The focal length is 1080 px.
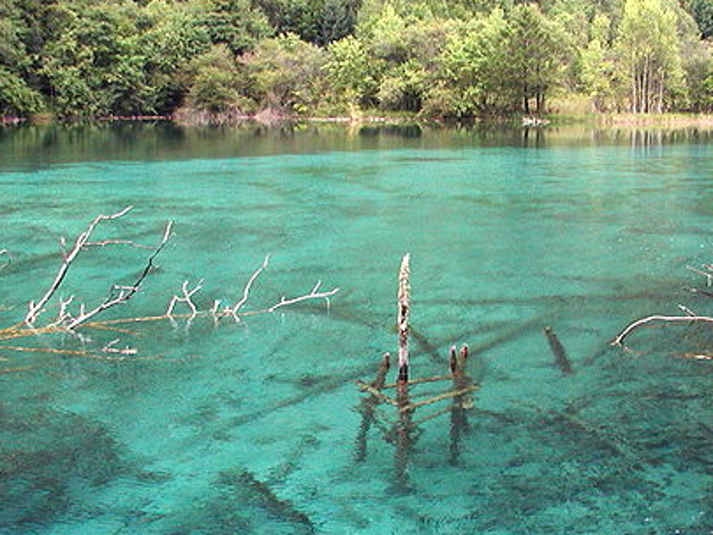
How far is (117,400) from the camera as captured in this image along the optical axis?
17509 mm

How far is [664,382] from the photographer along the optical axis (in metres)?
17.6

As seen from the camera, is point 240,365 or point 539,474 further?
point 240,365

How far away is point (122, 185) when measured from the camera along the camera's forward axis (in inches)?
1903

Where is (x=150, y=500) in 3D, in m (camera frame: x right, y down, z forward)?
(-2.51, 2.87, 13.47)

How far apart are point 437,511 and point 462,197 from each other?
105 ft

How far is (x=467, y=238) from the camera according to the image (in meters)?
33.4

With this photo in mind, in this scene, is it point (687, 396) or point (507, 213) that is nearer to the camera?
point (687, 396)

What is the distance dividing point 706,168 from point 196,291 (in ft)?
126

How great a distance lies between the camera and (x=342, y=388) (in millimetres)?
17774

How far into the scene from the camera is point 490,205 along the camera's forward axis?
41625 millimetres

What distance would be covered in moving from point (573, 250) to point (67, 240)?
47.6 feet

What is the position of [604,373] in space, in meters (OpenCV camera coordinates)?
(4.27, 1.83, 18.23)

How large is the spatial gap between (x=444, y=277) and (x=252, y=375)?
31.5ft

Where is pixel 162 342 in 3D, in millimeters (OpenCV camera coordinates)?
(-3674, 1448, 21182)

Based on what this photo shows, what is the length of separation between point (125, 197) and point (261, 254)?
47.6 feet

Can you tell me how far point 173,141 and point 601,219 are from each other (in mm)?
47606

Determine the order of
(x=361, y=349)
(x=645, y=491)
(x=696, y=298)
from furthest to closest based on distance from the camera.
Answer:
(x=696, y=298), (x=361, y=349), (x=645, y=491)

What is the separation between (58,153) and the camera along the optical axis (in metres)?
64.7

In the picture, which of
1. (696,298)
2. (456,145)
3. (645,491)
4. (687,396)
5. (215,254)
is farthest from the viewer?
(456,145)

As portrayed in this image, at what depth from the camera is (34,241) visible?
32.4 m

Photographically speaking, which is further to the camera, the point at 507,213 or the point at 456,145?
the point at 456,145

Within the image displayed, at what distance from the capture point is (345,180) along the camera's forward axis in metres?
51.0
